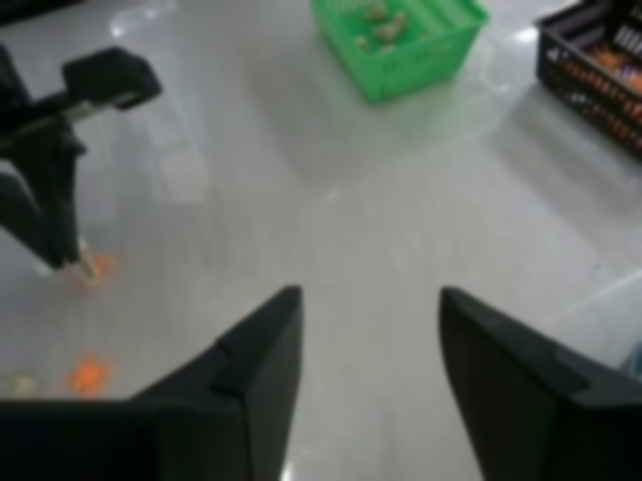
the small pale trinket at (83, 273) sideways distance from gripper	7.6 in to the left
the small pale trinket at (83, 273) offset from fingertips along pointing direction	7.2 in
